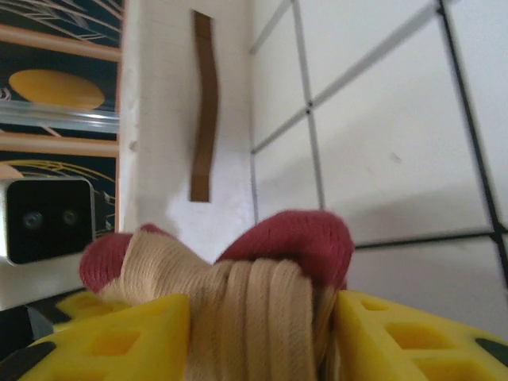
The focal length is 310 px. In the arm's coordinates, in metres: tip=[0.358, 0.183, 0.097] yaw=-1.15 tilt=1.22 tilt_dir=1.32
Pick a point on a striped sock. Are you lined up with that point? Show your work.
Striped sock: at (254, 310)
Where the gripper would land, going straight down: (453, 287)
Offset right in the picture: about 0.008 m (measured parallel to the ground, though from here the point appears left of the landing spot)
Offset up in the picture: about 0.002 m
Picture right, in the arm's axes = (cos(yaw), sin(yaw)) = (cos(-1.15), sin(-1.15)) = (0.408, -0.913)
Picture up, in the arm's axes = (-sin(yaw), cos(yaw)) = (0.913, 0.408)
Move = offset right * picture right + offset up * picture up = 0.008 * (0.408, -0.913) + 0.002 * (0.913, 0.408) = (0.005, -0.006) m
Goal = tip + move = (0.358, 0.183) + (0.005, -0.006) = (0.363, 0.177) m
Distance to move = sqrt(0.005^2 + (-0.006)^2) = 0.008 m
Lined up (within 0.02 m)? 0.008 < 0.02, so yes
